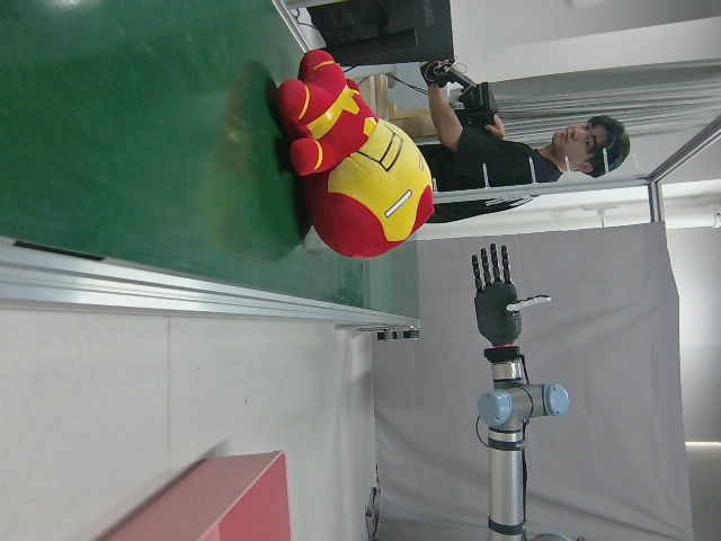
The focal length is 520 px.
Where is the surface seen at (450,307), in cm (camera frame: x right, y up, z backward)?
(28.7, -11.8, -168.6)

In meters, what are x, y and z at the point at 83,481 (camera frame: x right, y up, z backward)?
(-0.250, -0.190, -0.467)

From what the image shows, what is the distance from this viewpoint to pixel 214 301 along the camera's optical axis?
31.1 centimetres

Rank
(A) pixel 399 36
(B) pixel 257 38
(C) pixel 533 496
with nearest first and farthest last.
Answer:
(B) pixel 257 38
(A) pixel 399 36
(C) pixel 533 496

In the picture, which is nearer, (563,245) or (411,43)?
(411,43)

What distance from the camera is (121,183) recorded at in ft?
0.76

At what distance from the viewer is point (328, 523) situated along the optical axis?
1.16m

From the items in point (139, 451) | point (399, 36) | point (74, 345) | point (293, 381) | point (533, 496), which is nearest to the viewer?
point (74, 345)

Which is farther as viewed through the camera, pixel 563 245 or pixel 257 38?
pixel 563 245

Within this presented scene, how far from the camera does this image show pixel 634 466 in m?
1.52

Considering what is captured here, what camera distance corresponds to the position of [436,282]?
1.71 meters

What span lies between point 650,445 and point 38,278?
1.72m

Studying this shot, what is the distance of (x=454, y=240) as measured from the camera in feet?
5.61

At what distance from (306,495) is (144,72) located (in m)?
0.95

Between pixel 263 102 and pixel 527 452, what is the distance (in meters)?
1.50

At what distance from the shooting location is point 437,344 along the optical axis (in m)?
1.68

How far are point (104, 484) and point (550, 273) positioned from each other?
143.4 centimetres

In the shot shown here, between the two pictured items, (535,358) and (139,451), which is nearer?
(139,451)

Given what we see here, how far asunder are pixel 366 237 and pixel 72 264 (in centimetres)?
30.7

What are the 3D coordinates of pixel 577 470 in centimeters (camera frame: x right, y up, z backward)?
(64.7, -59.9, -155.7)

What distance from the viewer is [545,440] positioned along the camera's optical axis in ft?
5.21

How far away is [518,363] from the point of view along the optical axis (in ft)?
4.19

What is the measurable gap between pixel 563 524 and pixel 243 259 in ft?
5.16
